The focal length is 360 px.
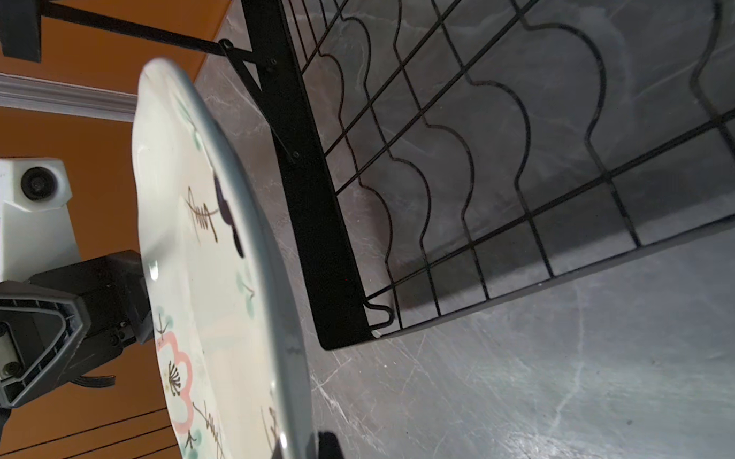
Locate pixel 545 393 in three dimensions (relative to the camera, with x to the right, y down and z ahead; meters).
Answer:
(0.099, 0.088, 0.222)

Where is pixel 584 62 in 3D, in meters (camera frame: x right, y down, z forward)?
(0.105, -0.077, 0.204)

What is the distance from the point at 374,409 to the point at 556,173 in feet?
0.760

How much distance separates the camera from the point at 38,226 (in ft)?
0.679

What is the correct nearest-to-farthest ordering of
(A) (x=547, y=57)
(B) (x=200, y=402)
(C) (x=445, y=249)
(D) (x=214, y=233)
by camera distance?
(D) (x=214, y=233)
(B) (x=200, y=402)
(A) (x=547, y=57)
(C) (x=445, y=249)

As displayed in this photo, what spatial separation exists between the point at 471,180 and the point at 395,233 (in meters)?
0.076

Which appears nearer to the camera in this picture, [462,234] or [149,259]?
[149,259]

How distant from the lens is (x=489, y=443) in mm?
246

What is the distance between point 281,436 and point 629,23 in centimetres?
22.2

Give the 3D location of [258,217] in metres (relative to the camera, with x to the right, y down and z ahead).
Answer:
(-0.025, -0.003, 0.080)

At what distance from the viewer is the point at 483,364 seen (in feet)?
0.816

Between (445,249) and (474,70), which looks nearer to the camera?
(474,70)

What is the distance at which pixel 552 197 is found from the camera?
21.6 centimetres

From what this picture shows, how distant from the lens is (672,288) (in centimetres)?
18.3

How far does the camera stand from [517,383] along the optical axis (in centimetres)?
23.3

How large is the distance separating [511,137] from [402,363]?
177 mm

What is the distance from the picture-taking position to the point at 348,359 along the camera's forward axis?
1.152 ft

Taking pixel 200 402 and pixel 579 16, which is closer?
pixel 200 402

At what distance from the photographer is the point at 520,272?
23.0 cm

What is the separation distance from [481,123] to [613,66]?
0.066 m

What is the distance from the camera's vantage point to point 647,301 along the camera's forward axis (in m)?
0.189

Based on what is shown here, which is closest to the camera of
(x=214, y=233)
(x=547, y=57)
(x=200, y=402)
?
(x=214, y=233)

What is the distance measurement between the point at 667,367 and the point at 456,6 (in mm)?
220
